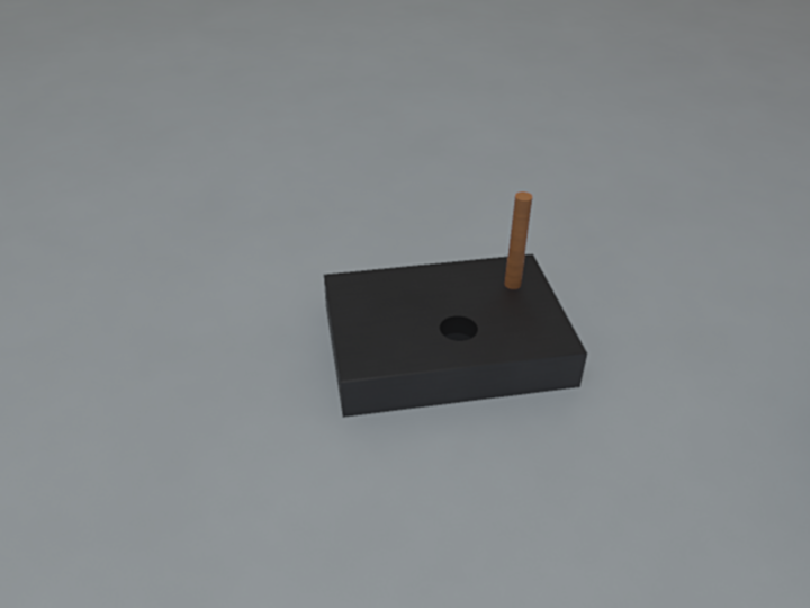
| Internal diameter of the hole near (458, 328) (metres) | 0.016 |
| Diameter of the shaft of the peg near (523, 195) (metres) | 0.007 |
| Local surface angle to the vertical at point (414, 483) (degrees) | 90 |
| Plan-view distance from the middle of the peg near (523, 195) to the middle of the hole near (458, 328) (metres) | 0.039 |
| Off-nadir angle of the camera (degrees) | 51 |
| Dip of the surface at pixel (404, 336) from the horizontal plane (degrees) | 0 |
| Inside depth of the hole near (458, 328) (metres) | 0.010 |
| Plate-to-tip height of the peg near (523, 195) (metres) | 0.044 |
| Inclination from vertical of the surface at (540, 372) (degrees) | 0 |
